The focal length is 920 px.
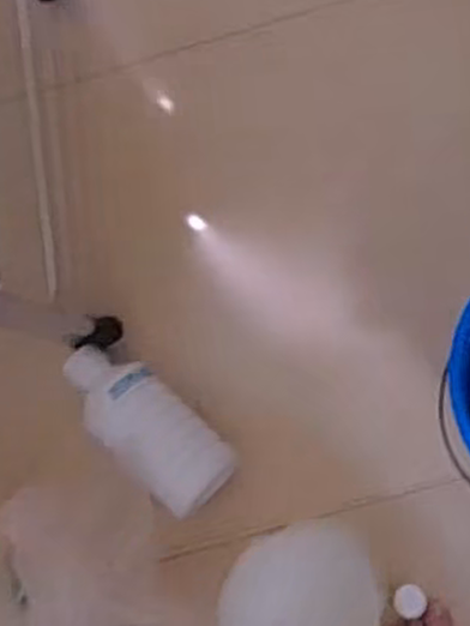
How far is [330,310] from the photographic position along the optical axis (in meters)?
1.158

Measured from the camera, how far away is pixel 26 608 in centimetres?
87.4

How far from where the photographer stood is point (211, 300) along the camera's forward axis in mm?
1130

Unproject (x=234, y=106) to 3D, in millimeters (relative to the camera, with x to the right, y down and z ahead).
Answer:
(1, -249, 1117)

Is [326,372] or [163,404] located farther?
[326,372]

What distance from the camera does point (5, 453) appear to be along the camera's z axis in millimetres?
1047

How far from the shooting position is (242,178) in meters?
1.129

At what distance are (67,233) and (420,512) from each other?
1.630 feet

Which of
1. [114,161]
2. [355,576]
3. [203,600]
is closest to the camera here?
[355,576]

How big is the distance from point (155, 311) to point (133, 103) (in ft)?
0.788

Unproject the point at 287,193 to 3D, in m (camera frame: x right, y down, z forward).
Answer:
(0.066, -0.148, 1.142)

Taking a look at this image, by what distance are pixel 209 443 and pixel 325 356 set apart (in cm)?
19.9

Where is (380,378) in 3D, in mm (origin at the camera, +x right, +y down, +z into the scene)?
(186, 83, 1156)

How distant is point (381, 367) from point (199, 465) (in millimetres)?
272

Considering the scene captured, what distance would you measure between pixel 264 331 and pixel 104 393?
226 mm

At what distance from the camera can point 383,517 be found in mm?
991

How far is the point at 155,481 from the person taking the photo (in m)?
1.022

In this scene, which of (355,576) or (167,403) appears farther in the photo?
(167,403)

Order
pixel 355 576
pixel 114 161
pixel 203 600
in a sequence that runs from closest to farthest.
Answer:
pixel 355 576
pixel 203 600
pixel 114 161

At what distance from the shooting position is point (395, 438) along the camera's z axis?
1151mm

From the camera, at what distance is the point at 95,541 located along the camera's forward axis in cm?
109.2

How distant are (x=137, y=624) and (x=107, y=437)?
0.211 m
